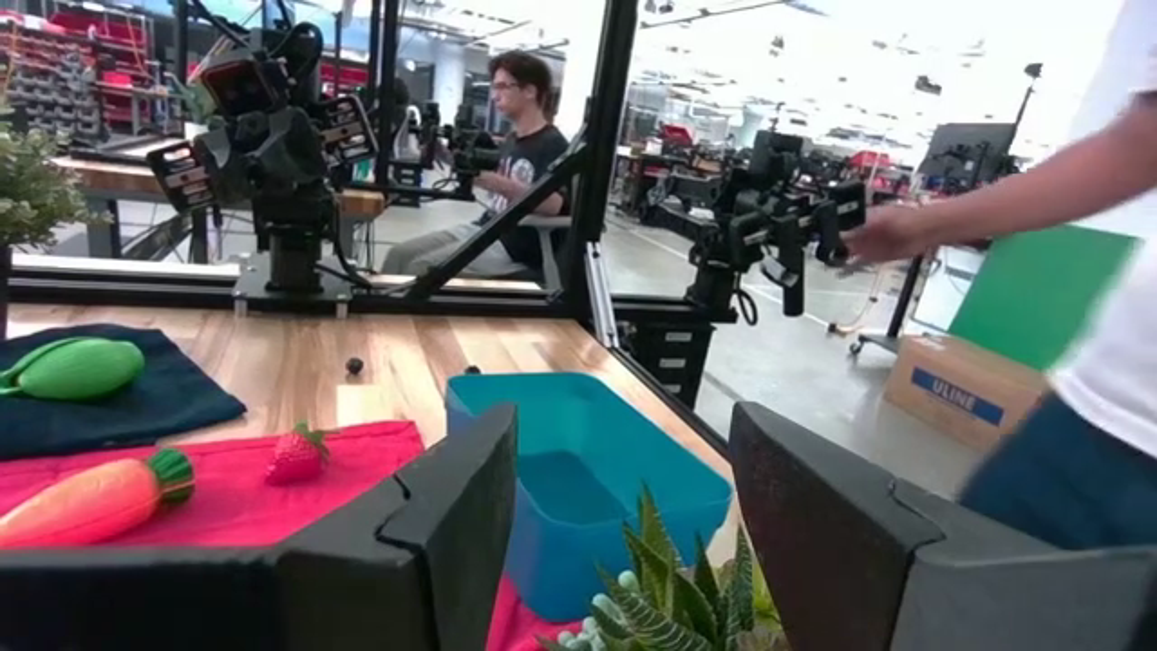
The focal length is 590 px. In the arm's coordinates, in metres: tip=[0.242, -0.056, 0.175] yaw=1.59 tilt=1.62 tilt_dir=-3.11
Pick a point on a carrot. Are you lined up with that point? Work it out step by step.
Carrot: at (98, 503)
Where the gripper would land, going straight down: below the image
Offset right in the image ≈ -0.245 m
Offset up in the image ≈ 0.167 m
Image right, in the arm's axes = (cos(yaw), sin(yaw)) = (cos(1.59), sin(1.59)) = (-0.019, 1.000)
Image up, in the arm's axes = (-sin(yaw), cos(yaw)) = (-1.000, -0.019)
Move = offset right × image right + offset up × image up = -0.245 × (-0.019, 1.000) + 0.167 × (-1.000, -0.019) = (-0.162, -0.248) m
Target = tip + move = (0.242, -0.056) + (-0.162, -0.248) = (0.080, -0.304) m
Length of the move = √((-0.162)² + (-0.248)²) = 0.296 m
Lined up (within 0.02 m)? 0.296 ≥ 0.02, so no
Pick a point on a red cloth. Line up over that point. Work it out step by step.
Red cloth: at (243, 512)
Where the gripper would land, going straight down: below the image
Offset right in the image ≈ -0.191 m
Offset up in the image ≈ 0.207 m
Image right, in the arm's axes = (cos(yaw), sin(yaw)) = (cos(1.59), sin(1.59)) = (-0.019, 1.000)
Image up, in the arm's axes = (-sin(yaw), cos(yaw)) = (-1.000, -0.019)
Move = offset right × image right + offset up × image up = -0.191 × (-0.019, 1.000) + 0.207 × (-1.000, -0.019) = (-0.203, -0.195) m
Target = tip + move = (0.242, -0.056) + (-0.203, -0.195) = (0.039, -0.251) m
Length of the move = √((-0.203)² + (-0.195)²) = 0.281 m
Lined up already (within 0.02 m)? 0.281 ≥ 0.02, so no
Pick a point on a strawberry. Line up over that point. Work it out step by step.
Strawberry: at (299, 451)
Where the gripper would land, going straight down: below the image
Offset right in the image ≈ -0.178 m
Offset up in the image ≈ 0.252 m
Image right, in the arm's axes = (cos(yaw), sin(yaw)) = (cos(1.59), sin(1.59)) = (-0.019, 1.000)
Image up, in the arm's axes = (-sin(yaw), cos(yaw)) = (-1.000, -0.019)
Move = offset right × image right + offset up × image up = -0.178 × (-0.019, 1.000) + 0.252 × (-1.000, -0.019) = (-0.249, -0.183) m
Target = tip + move = (0.242, -0.056) + (-0.249, -0.183) = (-0.007, -0.239) m
Length of the move = √((-0.249)² + (-0.183)²) = 0.309 m
Lined up already (within 0.02 m)? 0.309 ≥ 0.02, so no
